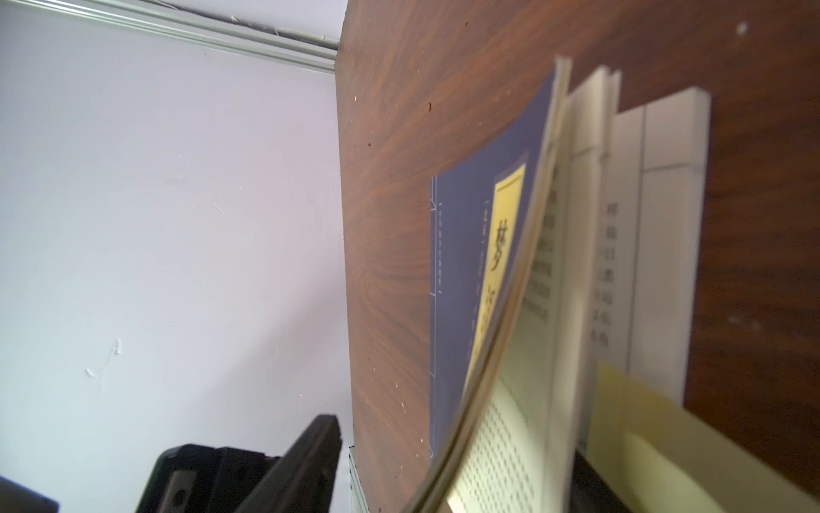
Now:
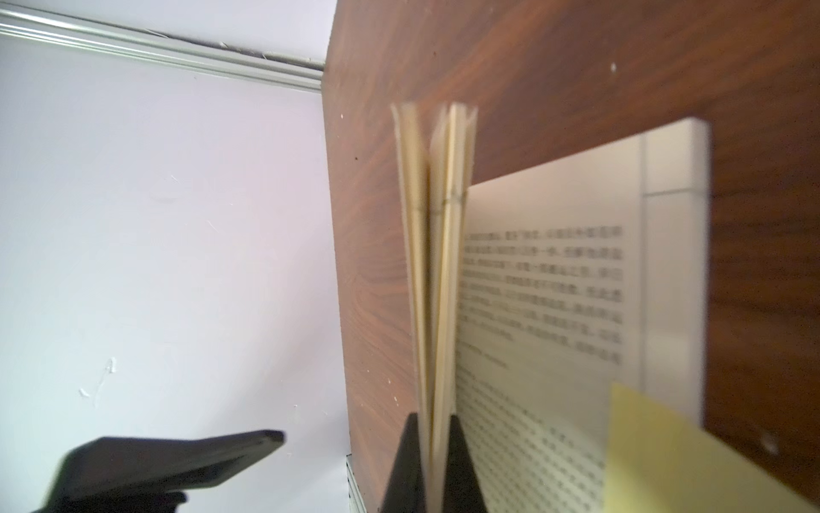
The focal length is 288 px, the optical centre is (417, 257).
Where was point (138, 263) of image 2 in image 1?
[145, 244]
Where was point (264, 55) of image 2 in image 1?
[277, 32]
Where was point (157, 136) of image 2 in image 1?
[165, 113]
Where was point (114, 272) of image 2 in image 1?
[120, 253]
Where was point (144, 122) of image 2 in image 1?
[152, 99]
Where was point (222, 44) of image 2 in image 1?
[233, 18]
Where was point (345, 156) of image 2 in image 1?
[358, 141]
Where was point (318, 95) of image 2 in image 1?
[331, 76]
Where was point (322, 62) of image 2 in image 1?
[336, 40]
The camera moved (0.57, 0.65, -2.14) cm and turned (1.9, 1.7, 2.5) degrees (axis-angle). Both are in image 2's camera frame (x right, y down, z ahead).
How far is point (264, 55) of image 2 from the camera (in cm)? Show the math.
Match in image 1: (277, 32)
Lens distortion: small, but non-square pixels can throw off triangulation
Depth ≈ 53.4 cm
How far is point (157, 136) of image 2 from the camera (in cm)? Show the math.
Match in image 1: (165, 113)
Lens distortion: small, but non-square pixels can throw off triangulation
Depth ≈ 48.3 cm
